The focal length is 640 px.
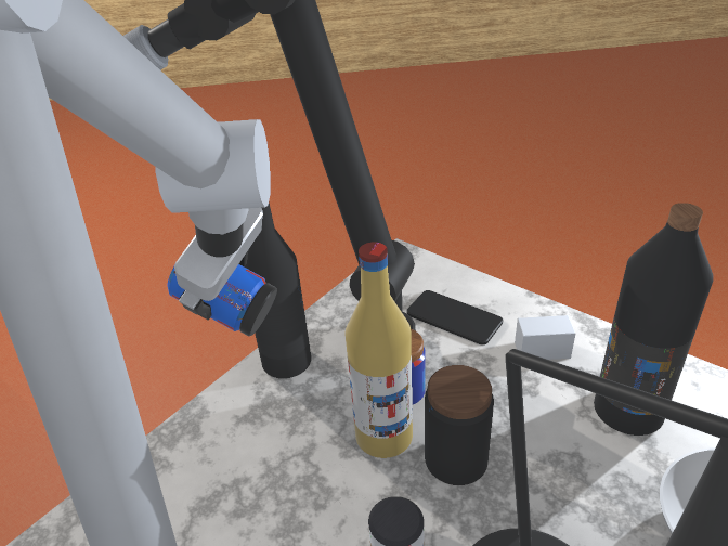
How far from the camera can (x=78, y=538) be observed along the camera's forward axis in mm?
754

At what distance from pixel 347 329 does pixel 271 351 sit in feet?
0.70

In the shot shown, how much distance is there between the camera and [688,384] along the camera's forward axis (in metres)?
0.90

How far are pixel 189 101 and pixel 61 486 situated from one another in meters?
1.40

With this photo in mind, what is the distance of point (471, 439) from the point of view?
2.389 ft

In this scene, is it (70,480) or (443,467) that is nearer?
(70,480)

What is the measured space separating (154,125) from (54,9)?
4.31 inches

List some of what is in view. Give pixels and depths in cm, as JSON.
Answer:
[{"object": "box", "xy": [545, 336], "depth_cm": 91.6}, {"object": "jar", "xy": [457, 424], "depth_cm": 71.3}, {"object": "bottle", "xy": [287, 309], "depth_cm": 86.9}, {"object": "phone", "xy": [455, 316], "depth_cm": 101.8}]

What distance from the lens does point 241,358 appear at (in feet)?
6.07

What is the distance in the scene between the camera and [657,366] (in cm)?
75.6

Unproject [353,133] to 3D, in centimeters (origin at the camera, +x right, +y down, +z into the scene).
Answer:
(-1.3, -17.1, 78.9)

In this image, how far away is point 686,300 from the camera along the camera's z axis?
0.69 meters

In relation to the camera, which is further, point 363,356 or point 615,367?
point 615,367

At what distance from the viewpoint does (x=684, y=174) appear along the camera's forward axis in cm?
251.1

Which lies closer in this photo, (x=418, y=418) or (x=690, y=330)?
(x=690, y=330)

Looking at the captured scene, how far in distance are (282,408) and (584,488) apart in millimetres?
403

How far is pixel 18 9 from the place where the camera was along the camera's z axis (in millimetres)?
274

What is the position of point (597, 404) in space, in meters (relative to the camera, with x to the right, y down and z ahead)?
(0.308, 0.174, 0.858)
